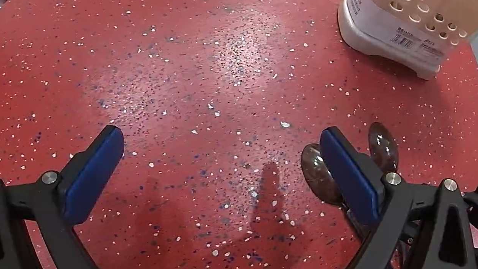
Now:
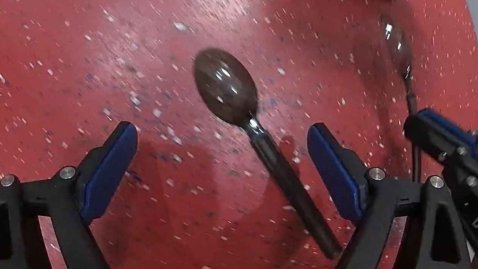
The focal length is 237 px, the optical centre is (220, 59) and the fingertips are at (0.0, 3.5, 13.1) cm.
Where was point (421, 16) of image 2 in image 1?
[446, 91]
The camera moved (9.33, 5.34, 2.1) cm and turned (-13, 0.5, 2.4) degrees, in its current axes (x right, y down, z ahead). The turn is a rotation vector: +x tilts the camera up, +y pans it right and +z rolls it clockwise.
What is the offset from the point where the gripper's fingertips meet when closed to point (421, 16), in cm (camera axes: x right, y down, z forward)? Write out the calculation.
Match in image 1: (446, 91)
Lens distortion: too large to triangulate
Estimated depth ≈ 18.5 cm
Right of the camera ≈ 22.0 cm
Down from the camera ≈ -4.7 cm
Offset = (right, down, depth) - fingertips = (22.0, -4.7, 18.5) - (0.0, 3.5, 13.1) = (22.0, -8.2, 5.4) cm
Between the fingers? no
